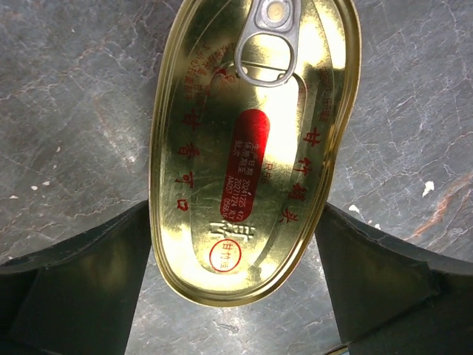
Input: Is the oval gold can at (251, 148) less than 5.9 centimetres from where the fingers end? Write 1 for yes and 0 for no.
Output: 1
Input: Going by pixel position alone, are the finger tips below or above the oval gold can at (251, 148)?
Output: below
